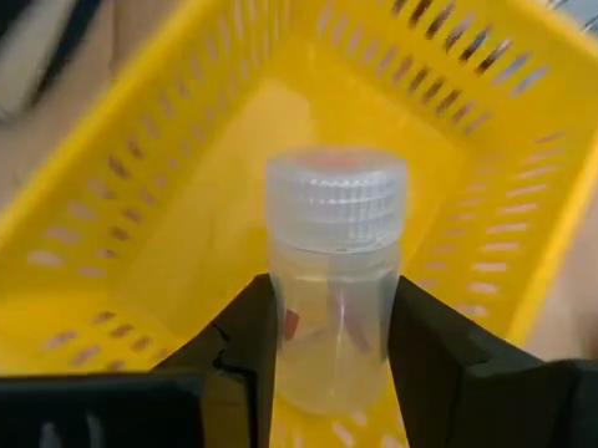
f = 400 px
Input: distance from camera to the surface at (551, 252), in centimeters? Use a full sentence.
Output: Looking through the camera, the surface at (551, 252) is about 10.6 centimeters away.
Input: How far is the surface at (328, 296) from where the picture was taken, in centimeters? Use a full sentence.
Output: The distance between the lens and the surface at (328, 296) is 9.1 centimeters.
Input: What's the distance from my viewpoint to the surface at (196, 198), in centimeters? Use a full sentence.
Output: Seen from the camera, the surface at (196, 198) lies at a depth of 14.5 centimeters.
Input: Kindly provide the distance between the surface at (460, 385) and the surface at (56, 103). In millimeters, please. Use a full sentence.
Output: In the real scene, the surface at (460, 385) and the surface at (56, 103) are separated by 155 millimeters, point to point.
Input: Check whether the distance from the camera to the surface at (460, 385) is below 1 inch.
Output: nope
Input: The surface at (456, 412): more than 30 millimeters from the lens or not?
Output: yep
